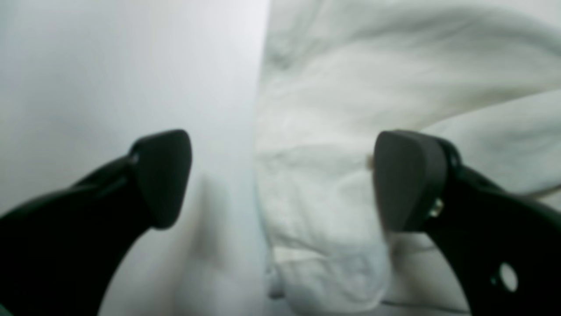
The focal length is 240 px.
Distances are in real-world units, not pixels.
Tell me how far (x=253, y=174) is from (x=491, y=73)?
0.516 feet

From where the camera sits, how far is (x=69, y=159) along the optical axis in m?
0.165

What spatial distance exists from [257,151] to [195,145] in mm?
42

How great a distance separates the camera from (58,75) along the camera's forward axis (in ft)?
0.525

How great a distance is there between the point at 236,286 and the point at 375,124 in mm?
143

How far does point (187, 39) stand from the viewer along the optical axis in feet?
0.496

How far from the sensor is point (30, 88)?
16.2cm

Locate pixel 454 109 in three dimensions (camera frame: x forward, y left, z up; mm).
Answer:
(146, -104, 31)

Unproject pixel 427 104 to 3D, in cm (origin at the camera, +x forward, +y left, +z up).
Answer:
(14.6, -8.8, 3.5)

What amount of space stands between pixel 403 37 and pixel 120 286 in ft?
0.834

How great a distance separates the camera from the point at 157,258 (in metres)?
0.167

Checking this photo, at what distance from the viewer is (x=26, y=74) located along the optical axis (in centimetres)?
16.2

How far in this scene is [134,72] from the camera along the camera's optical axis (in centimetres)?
15.6

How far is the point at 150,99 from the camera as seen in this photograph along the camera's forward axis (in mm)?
157

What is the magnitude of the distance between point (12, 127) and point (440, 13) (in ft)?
0.960

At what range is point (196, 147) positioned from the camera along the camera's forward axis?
15.8 cm

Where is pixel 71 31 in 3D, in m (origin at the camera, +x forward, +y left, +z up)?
(0.156, 0.143, 0.086)
